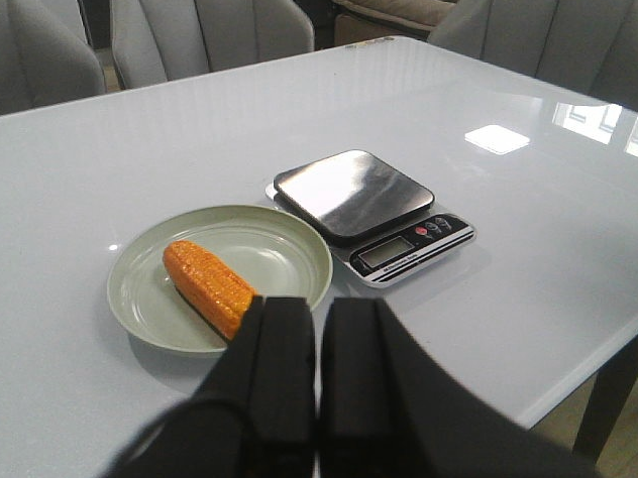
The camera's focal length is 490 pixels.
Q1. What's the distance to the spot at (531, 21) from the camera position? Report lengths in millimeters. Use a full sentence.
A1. From the viewpoint of this photo, the spot at (531, 21) is 1044 millimeters away.

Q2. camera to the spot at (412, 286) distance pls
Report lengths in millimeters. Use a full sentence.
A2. The spot at (412, 286) has a depth from the camera of 470 millimeters.

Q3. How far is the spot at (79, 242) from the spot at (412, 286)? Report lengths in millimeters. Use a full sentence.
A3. The actual distance between the spot at (79, 242) and the spot at (412, 286) is close to 344 millimeters.

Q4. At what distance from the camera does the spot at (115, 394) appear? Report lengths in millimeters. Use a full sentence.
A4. From the lens, the spot at (115, 394) is about 377 millimeters away.

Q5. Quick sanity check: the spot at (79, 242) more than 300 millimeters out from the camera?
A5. yes

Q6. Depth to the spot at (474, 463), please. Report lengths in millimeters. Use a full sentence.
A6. The distance from the camera to the spot at (474, 463) is 61 millimeters.

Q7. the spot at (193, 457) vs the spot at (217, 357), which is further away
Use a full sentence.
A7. Comparing how far the spot at (193, 457) and the spot at (217, 357) are from the camera, the farther is the spot at (217, 357).

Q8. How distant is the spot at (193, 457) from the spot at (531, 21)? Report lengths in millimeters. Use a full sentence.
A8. The distance from the spot at (531, 21) to the spot at (193, 457) is 1192 millimeters.

